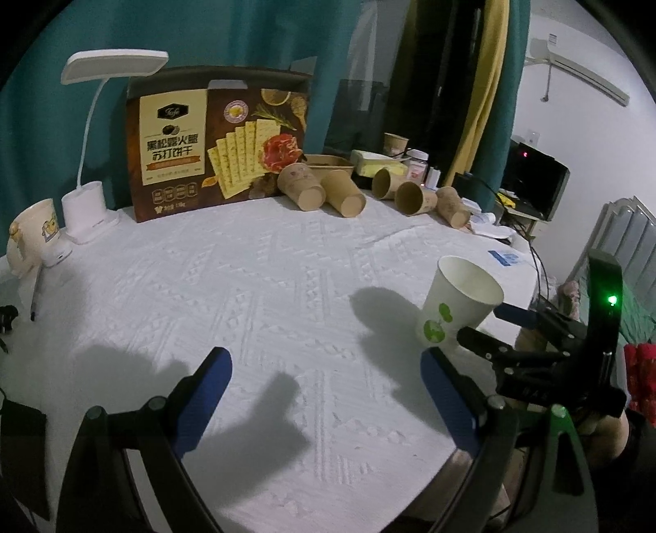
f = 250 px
Does point (348, 212) lie farther from the camera than point (147, 249)? Yes
Where along the depth axis is the worktop at (254, 287), counting from the camera? Answer 'unknown' if you can't see it. 27.6 centimetres
Camera-wise, point (311, 268) or the white paper cup, which is closer? Answer 'unknown' if you can't see it. The white paper cup
Locate a cracker box with one point. Answer 'unknown' if you can't see it. (217, 143)
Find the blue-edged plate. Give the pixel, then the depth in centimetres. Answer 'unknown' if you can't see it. unknown
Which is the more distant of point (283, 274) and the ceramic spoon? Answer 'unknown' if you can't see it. unknown
